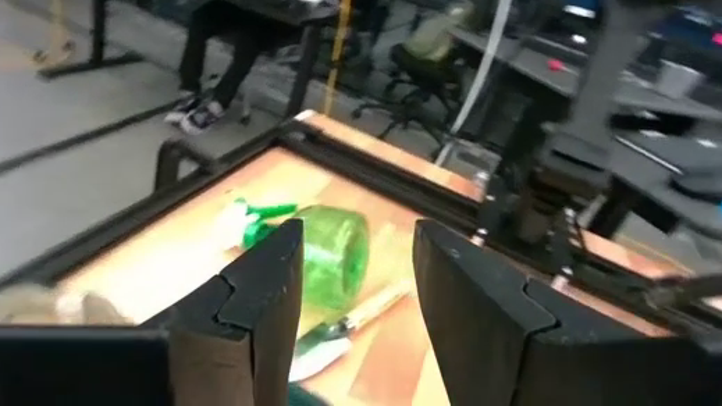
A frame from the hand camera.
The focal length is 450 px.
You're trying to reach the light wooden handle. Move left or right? right
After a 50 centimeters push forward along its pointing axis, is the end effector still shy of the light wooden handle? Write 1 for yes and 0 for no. 0
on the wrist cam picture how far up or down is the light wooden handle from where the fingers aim down by 22.0 centimeters
